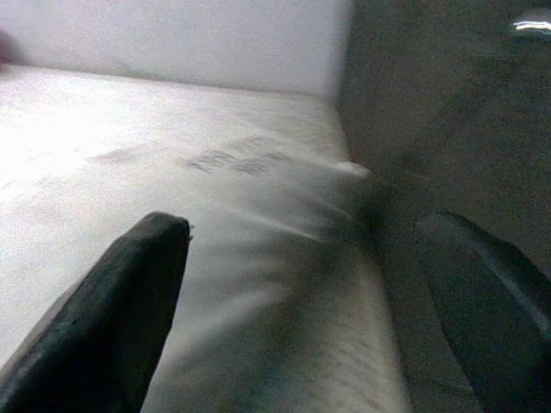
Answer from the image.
the surface at 516,288/the surface at 232,326 farther from lens = surface at 232,326
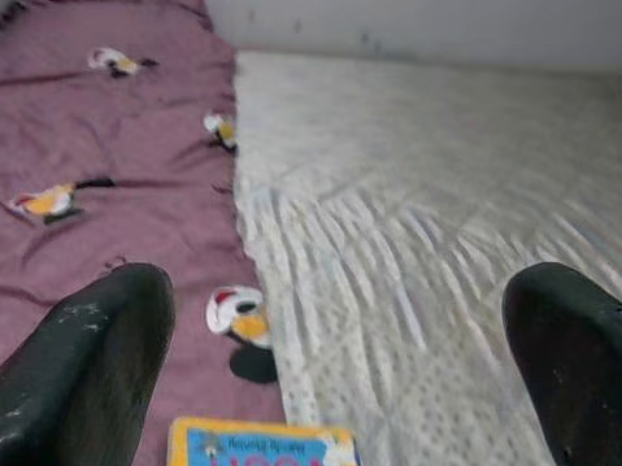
the surface at 359,135/the surface at 252,409 farther from lens = surface at 359,135
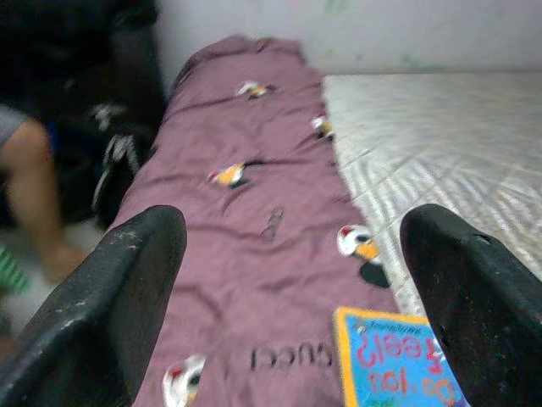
the book at 399,364/the surface at 174,97 farther from lens = surface at 174,97
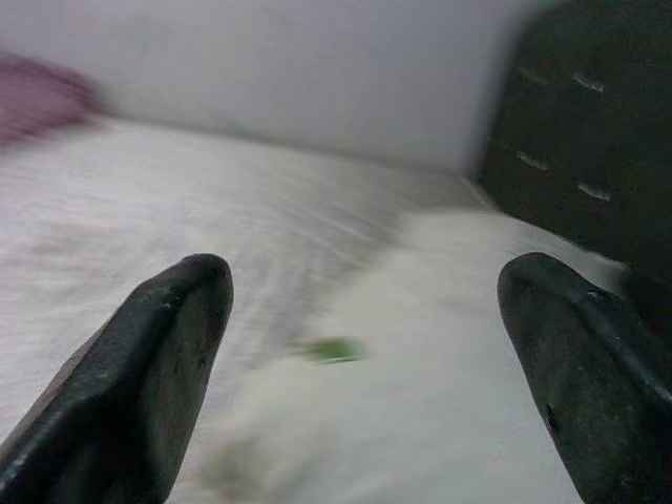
the surface at 171,326/the surface at 457,337 farther from lens = surface at 457,337
